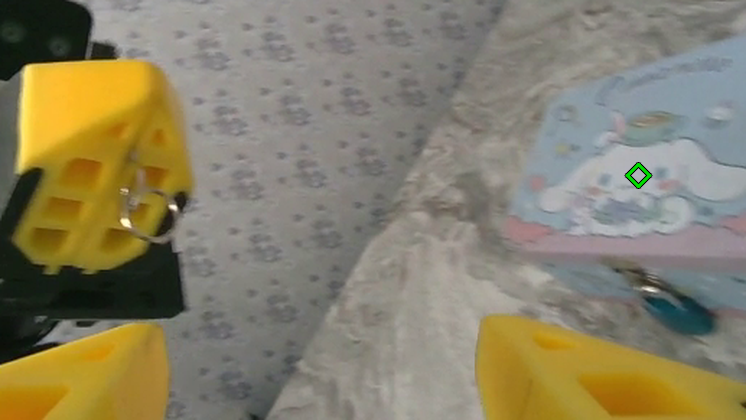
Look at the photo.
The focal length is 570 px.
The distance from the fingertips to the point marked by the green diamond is 27 cm.
